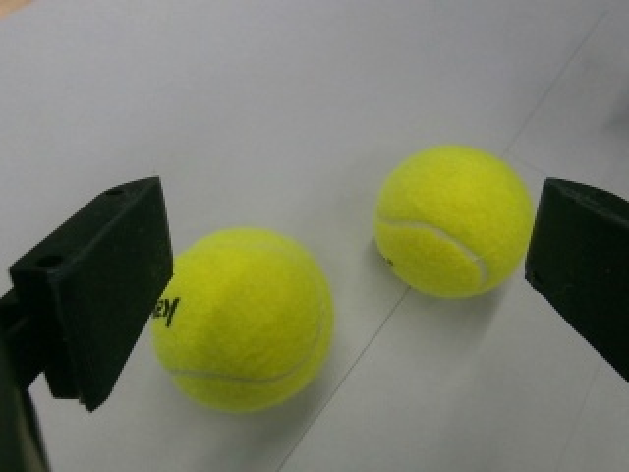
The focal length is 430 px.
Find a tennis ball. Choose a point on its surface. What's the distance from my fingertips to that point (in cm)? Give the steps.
Where the fingertips would meet: pixel (340, 217), depth ≈ 10.8 cm
Tennis ball: pixel (453, 215), depth ≈ 15.9 cm
Ahead = object depth − fingertip depth = 15.9 − 10.8 = 5.1 cm
Right of the fingertips ≈ 4.4 cm
Down from the fingertips ≈ -0.3 cm
Straight-line distance = √(ahead² + right² + down²) = √(5.1² + 4.4² + (-0.3)²) = 6.7 cm
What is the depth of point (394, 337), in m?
0.20
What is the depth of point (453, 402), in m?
0.18
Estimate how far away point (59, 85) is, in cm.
24.8
